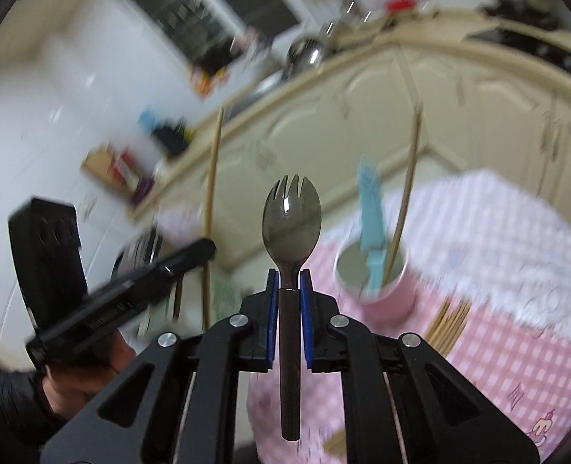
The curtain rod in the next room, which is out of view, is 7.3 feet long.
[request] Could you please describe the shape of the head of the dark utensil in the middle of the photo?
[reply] It is a rounded oval with short, pointed tines at the top.
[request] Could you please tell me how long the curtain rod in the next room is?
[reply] The curtain rod in the next room is 7.3 feet long.
[request] Between the blue utensil at column 371, row 212 and the surface at column 142, row 82, how far is it? Round it. Use a full sentence.
[reply] The estimated distance from the blue utensil at column 371, row 212 to the surface at column 142, row 82 is 164 centimetres.
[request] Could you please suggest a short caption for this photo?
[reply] Gripper in a kitchen
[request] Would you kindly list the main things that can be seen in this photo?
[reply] There is a black gripper, a spork-like utensil, a pink cup holding a couple of items, a patterned tablecloth, and kitchen cabinets with a countertop.
[request] How far does the camera sit from the surface at column 248, row 414? Round it. Use a full sentence.
[reply] In camera coordinates, the surface at column 248, row 414 has a depth of 29 centimetres.
[request] How much distance separates the camera from the blue utensil at column 371, row 212? Round it. Use a full sentence.
[reply] Seen from the camera, the blue utensil at column 371, row 212 lies at a depth of 22 centimetres.
[request] distance from camera to the surface at column 97, row 141? Round it. Use a full sentence.
[reply] Seen from the camera, the surface at column 97, row 141 lies at a depth of 118 centimetres.
